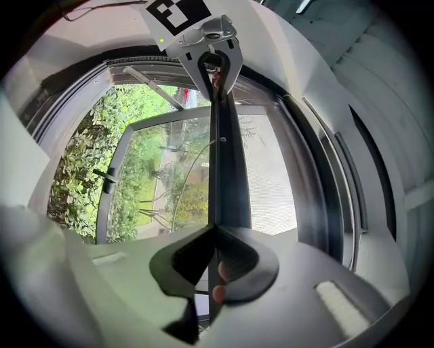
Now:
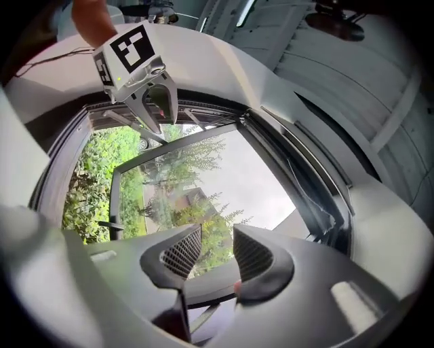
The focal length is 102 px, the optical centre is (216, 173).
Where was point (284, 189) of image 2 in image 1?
[295, 203]
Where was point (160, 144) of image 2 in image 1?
[176, 109]
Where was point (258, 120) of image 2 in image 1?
[295, 112]
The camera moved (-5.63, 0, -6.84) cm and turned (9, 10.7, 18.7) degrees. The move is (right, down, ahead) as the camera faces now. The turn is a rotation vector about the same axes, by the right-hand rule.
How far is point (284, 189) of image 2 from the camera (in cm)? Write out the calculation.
Match in image 1: (295, 203)
Lens distortion: too large to triangulate
Depth by eye ~ 38.2 cm
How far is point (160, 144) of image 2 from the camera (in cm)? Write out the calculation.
Match in image 1: (176, 109)
Lens distortion: too large to triangulate
Depth by eye ~ 49.2 cm
